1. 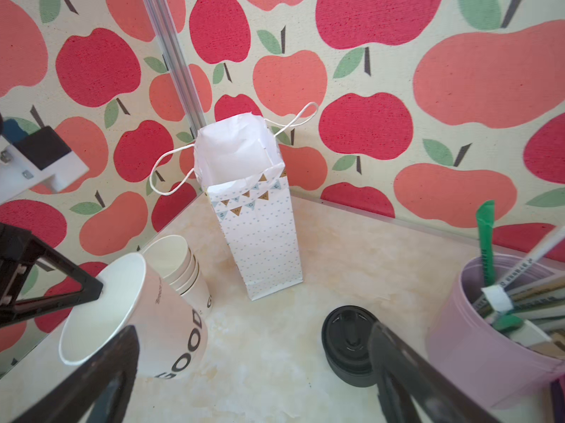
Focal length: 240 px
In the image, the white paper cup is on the left.
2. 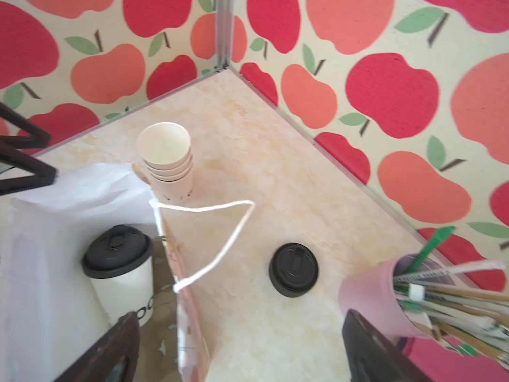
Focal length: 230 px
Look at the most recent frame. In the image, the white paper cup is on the left.
